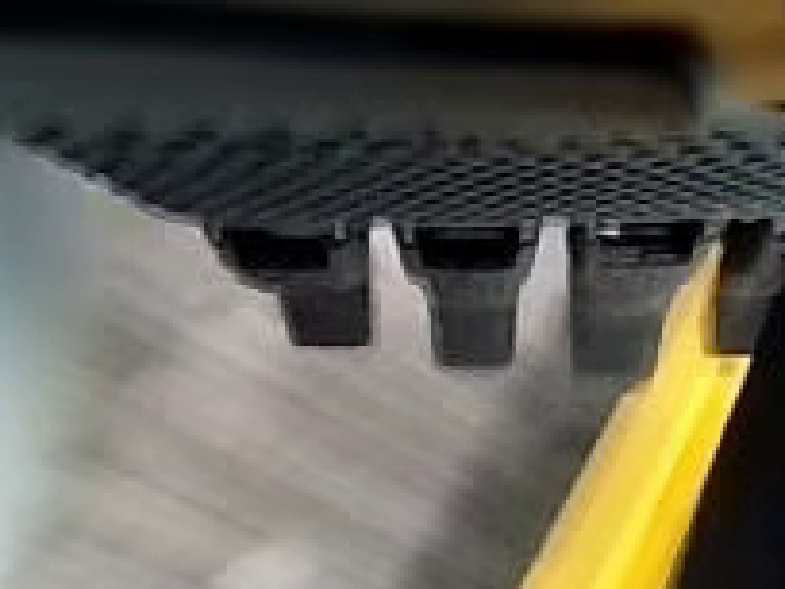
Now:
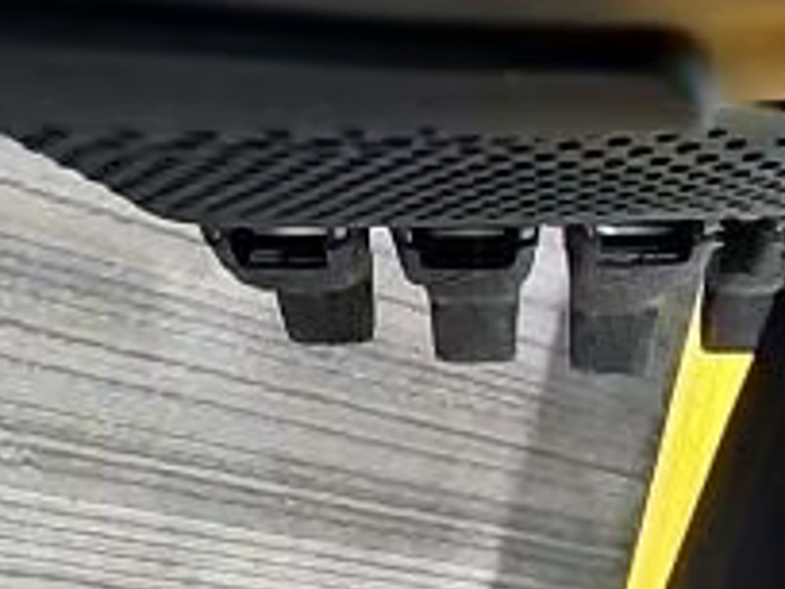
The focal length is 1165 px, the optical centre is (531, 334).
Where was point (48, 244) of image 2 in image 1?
out of view
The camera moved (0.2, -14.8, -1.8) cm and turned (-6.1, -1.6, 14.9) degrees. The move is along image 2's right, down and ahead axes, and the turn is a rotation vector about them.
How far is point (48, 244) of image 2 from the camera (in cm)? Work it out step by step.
In image 1: out of view, so can't triangulate
Estimated depth ≈ 50.0 cm
